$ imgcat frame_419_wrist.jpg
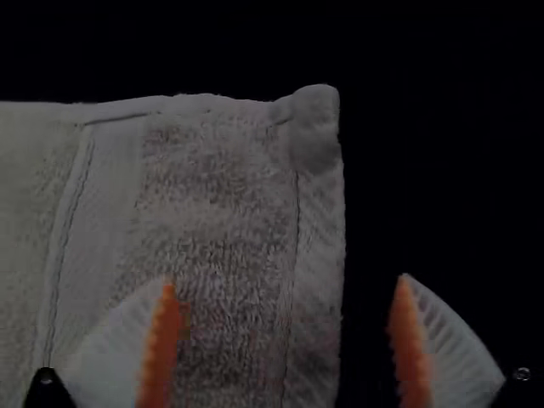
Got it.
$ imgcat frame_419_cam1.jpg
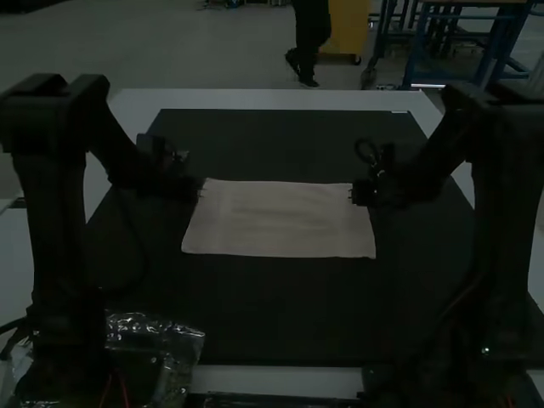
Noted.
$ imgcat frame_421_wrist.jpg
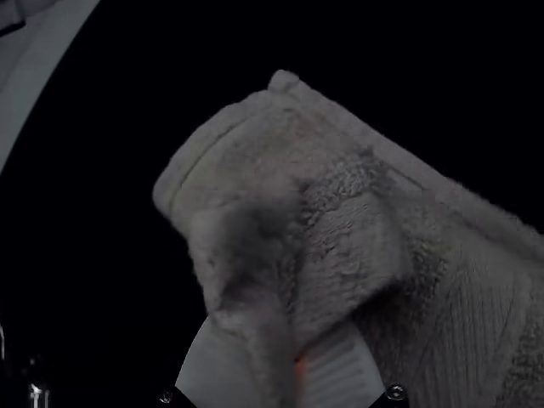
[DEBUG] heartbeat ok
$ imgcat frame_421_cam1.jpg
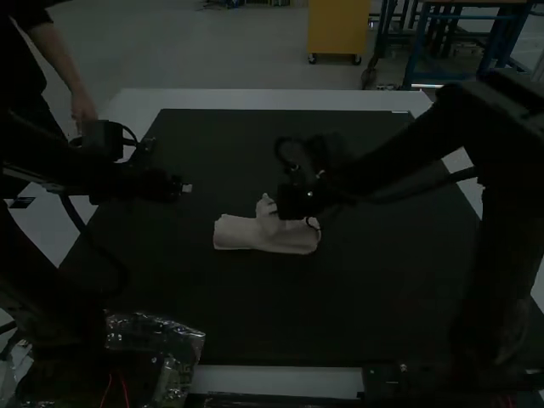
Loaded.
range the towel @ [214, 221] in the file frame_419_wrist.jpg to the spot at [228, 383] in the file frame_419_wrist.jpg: 46 mm
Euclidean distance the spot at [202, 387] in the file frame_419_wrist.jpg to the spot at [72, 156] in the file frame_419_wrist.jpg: 91 mm
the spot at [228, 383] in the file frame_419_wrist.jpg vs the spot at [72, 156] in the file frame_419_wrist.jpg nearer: The spot at [228, 383] in the file frame_419_wrist.jpg
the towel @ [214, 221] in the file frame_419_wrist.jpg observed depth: 133 mm
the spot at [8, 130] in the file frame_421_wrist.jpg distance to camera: 489 mm
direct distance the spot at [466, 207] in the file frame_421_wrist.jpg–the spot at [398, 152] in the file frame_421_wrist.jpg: 36 mm
